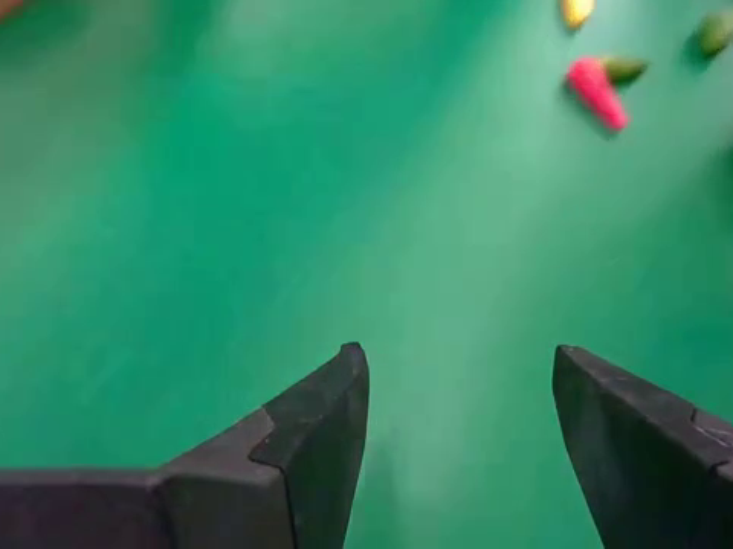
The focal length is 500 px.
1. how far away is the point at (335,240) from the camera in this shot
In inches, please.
About 9.5 inches from the camera.
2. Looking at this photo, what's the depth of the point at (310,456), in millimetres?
67 millimetres or so.
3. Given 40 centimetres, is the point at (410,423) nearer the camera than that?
Yep
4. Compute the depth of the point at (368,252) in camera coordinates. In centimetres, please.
24.2 centimetres.
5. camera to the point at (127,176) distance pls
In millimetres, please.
The camera is 243 millimetres from the point at (127,176).
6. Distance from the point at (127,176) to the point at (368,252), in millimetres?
About 118 millimetres, straight-line.
